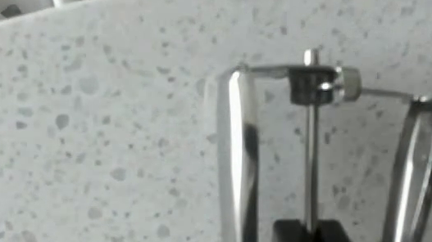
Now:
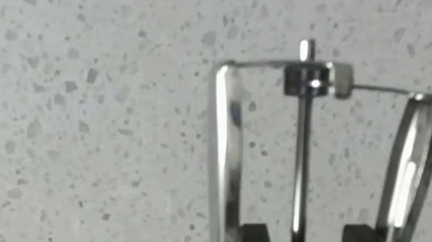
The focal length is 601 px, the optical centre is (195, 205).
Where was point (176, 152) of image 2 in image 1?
out of view
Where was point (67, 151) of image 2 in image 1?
out of view
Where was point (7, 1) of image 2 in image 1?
[93, 176]
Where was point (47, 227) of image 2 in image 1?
out of view
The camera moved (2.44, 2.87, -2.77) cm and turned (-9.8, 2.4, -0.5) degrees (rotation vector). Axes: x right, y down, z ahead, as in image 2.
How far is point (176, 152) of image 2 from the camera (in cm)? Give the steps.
Same point in image 1: out of view, so can't triangulate
Depth ≈ 22.0 cm
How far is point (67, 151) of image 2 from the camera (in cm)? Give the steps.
Same point in image 1: out of view, so can't triangulate
Depth ≈ 21.3 cm
